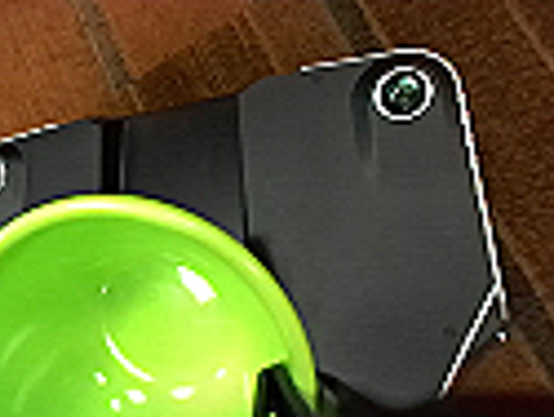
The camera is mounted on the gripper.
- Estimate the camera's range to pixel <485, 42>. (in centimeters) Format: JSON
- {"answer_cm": 67.0}
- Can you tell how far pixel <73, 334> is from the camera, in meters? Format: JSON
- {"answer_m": 0.150}
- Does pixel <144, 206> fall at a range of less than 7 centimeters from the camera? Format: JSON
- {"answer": false}
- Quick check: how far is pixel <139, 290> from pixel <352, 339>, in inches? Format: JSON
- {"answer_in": 11.6}
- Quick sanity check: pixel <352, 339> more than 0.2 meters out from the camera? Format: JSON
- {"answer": true}
